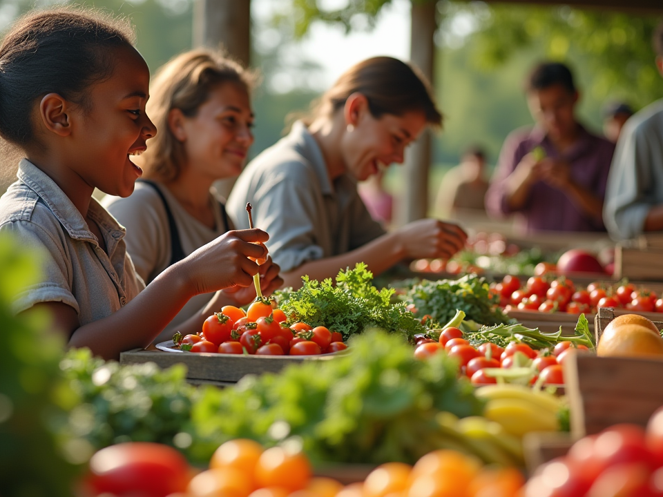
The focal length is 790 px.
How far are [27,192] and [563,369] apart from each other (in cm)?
170

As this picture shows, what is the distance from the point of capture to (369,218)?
200 inches

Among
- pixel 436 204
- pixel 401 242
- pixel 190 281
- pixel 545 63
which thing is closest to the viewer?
pixel 190 281

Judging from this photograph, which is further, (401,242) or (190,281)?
(401,242)

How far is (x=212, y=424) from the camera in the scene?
150 centimetres

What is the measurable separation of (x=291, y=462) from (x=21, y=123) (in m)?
1.81

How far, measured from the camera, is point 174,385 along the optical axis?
1711 millimetres

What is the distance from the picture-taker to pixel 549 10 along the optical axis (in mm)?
12383

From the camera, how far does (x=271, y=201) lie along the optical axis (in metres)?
4.13

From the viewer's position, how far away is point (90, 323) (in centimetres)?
247

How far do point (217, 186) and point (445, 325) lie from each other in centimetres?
255

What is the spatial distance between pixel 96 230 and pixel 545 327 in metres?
1.91

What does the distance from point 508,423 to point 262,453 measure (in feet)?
1.87

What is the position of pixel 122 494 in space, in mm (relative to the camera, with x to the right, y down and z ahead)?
(-325, 383, 1226)

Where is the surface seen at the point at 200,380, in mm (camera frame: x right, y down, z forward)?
(-380, 384, 2291)

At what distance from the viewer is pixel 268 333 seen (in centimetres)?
249

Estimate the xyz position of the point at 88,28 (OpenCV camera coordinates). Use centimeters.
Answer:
(-83, -75, 268)

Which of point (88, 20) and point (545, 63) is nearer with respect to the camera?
point (88, 20)

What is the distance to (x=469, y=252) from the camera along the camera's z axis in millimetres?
6499

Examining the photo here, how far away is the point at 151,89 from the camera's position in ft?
13.5

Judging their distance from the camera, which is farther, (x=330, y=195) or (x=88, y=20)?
(x=330, y=195)

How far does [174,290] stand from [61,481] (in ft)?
4.85

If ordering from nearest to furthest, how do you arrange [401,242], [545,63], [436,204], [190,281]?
1. [190,281]
2. [401,242]
3. [545,63]
4. [436,204]
